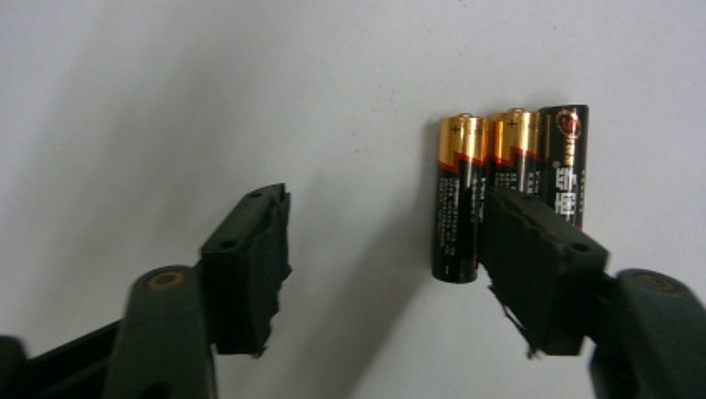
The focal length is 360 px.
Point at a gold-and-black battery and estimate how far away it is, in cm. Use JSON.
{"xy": [515, 123], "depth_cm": 10.6}
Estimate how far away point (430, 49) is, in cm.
11.1
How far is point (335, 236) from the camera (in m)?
0.118
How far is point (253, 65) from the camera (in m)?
0.109
